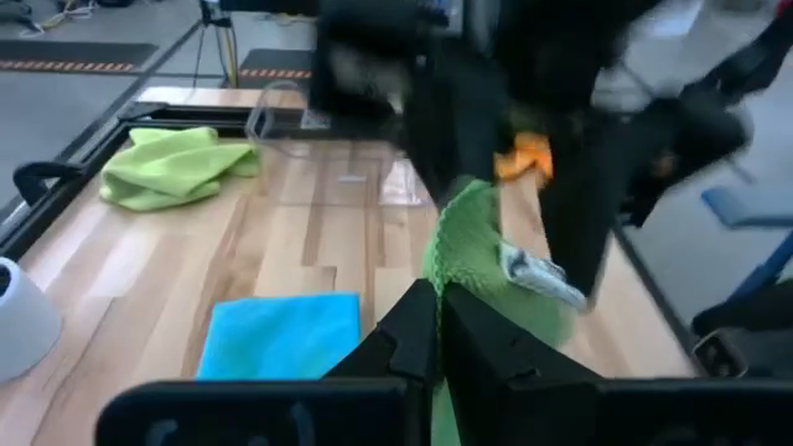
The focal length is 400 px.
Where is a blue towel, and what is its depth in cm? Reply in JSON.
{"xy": [279, 338], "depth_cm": 38.1}
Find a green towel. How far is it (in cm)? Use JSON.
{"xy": [161, 174], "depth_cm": 51.6}
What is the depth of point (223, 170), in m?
0.559
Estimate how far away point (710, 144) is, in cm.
16.6
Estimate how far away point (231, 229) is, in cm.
50.1
